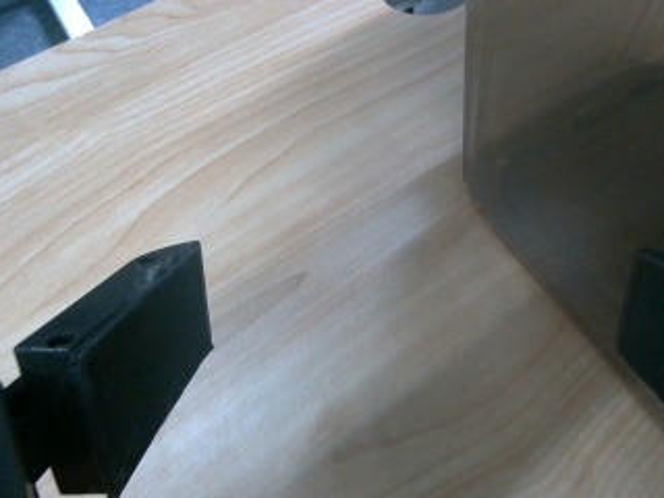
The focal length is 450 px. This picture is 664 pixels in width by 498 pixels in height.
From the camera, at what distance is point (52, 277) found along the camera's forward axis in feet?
0.595

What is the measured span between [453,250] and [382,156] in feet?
0.167

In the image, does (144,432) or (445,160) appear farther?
(445,160)

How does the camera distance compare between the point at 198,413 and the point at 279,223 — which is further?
the point at 279,223

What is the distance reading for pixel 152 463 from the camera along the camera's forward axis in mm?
144

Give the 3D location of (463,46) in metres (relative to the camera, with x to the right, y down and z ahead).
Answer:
(0.063, -0.096, 0.209)

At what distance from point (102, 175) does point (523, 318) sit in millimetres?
180

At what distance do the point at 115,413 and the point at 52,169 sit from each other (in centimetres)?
17.7

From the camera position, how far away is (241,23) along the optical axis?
0.237m

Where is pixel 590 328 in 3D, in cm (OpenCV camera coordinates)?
(8.5, 2.6, 14.1)

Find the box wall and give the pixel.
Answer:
(604, 125)

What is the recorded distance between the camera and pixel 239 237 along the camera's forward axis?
0.178 metres

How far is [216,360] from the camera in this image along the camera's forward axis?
0.513 feet

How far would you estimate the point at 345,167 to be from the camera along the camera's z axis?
0.186 m

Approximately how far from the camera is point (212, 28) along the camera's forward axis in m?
0.238

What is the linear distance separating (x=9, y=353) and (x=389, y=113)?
17.2cm

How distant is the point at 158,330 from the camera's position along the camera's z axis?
7.8cm

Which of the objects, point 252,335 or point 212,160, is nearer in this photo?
point 252,335
